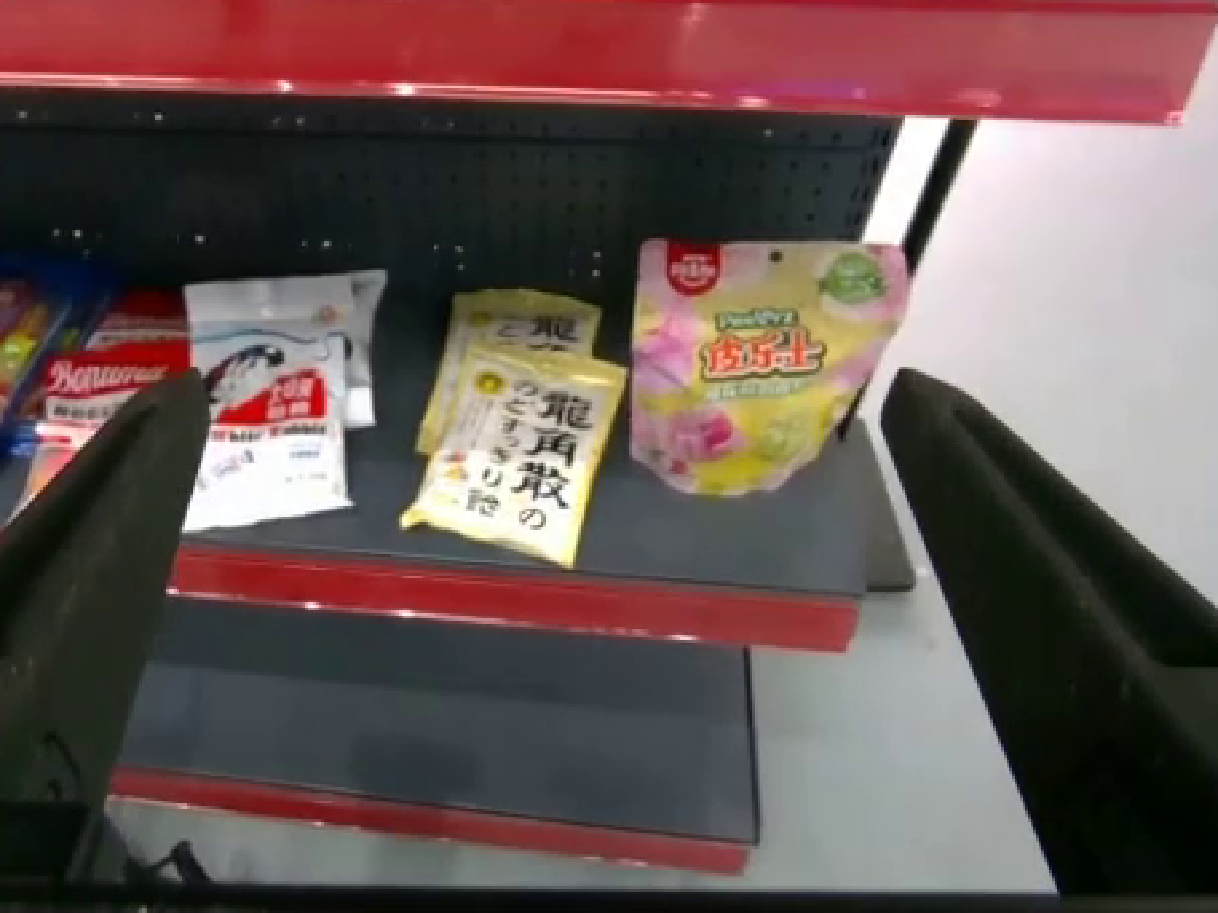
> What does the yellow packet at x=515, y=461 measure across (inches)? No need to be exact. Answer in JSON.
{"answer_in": 5}
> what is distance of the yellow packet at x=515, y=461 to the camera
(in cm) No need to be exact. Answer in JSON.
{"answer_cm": 66}
